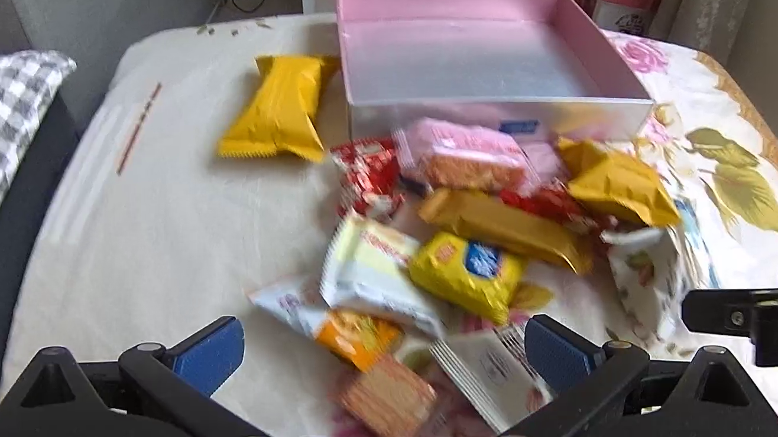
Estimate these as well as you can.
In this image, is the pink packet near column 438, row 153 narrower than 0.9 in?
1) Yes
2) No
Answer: 2
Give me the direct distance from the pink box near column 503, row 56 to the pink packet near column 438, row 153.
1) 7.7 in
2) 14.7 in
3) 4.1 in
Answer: 1
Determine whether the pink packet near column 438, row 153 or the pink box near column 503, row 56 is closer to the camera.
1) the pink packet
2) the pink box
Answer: 1
